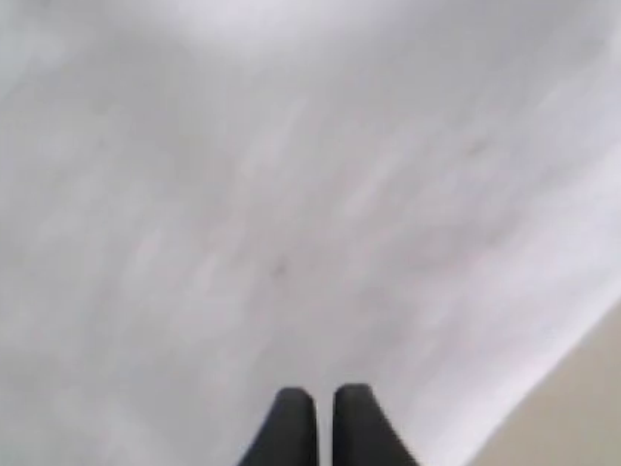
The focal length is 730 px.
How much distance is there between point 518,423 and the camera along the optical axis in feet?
0.54

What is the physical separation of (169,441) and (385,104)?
0.334 feet

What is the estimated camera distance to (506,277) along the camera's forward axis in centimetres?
16.5

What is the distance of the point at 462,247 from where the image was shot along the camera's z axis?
0.551 ft

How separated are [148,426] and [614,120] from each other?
135 mm

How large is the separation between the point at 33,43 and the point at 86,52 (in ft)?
0.06

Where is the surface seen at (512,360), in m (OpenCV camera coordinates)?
(0.046, 0.029, 0.165)

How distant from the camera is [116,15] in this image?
0.638ft

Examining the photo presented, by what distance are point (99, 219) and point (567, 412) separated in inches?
4.94

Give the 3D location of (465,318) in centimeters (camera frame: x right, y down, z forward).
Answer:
(3.6, 2.0, 16.8)

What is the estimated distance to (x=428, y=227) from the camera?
170 millimetres

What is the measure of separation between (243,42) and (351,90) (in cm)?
3.1

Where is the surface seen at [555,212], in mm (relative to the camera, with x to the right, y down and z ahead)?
(54, -5, 162)

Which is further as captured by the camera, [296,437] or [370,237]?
[370,237]

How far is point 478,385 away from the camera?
0.17 m

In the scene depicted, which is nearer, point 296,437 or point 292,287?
point 296,437

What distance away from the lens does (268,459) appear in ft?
0.30

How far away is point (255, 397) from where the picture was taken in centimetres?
18.3

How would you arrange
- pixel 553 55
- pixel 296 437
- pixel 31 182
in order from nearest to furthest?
1. pixel 296 437
2. pixel 553 55
3. pixel 31 182

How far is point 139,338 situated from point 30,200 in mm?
49

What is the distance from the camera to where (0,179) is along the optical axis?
204 mm

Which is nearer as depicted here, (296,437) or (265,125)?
(296,437)

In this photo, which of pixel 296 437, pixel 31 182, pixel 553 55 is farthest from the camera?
pixel 31 182
